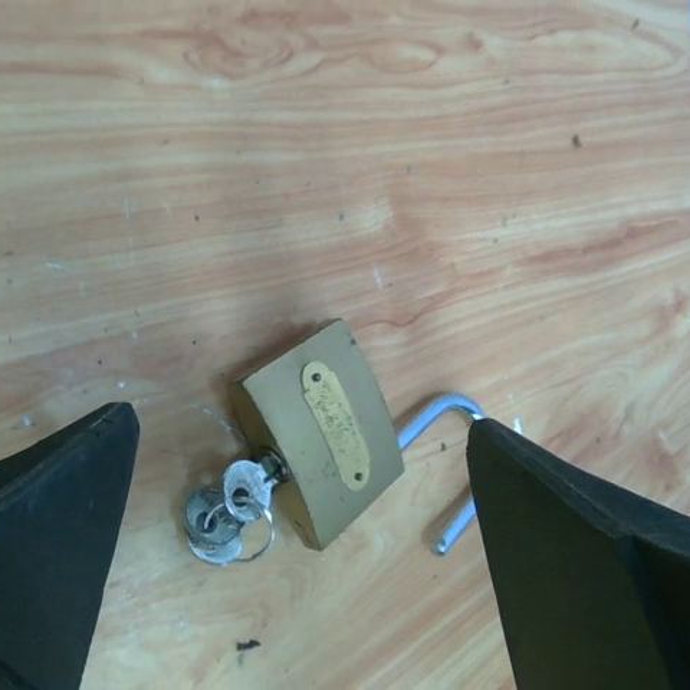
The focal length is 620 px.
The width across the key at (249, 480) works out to 0.016 meters.
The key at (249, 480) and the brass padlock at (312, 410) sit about 0.032 meters from each other.
